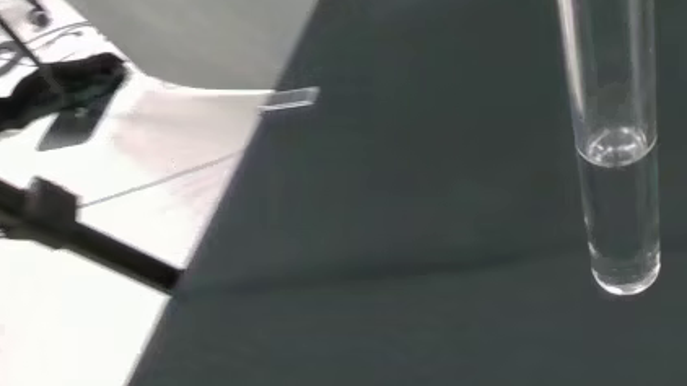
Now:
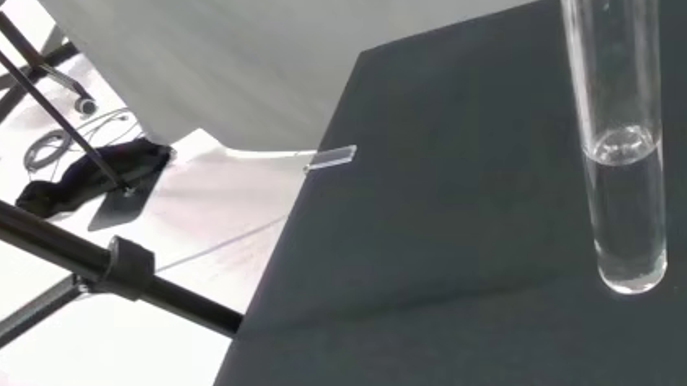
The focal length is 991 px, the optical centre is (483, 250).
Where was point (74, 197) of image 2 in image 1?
[22, 115]
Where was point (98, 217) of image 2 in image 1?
[46, 137]
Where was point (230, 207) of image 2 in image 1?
[186, 136]
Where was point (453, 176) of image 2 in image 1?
[424, 132]
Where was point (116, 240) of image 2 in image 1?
[36, 180]
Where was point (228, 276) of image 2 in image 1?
[179, 210]
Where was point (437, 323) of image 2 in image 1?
[397, 300]
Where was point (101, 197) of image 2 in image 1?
[51, 116]
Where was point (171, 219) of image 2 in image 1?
[123, 144]
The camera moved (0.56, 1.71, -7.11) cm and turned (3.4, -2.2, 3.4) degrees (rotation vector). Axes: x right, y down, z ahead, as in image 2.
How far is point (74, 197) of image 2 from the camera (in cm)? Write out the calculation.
Match in image 1: (22, 115)
Lens distortion: small
Corrected for the turn = (22, 115) rotated by (-3.4, 2.2, -3.4) degrees = (65, 202)
Parallax in x = 65 - 74 = -9 px, too small to triangulate
Estimated depth ≈ 306.6 cm
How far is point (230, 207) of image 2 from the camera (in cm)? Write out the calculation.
Match in image 1: (186, 136)
Lens distortion: small
Corrected for the turn = (186, 136) rotated by (-3.4, 2.2, -3.4) degrees = (224, 213)
Parallax in x = 224 - 230 = -6 px, too small to triangulate
Estimated depth ≈ 260.9 cm
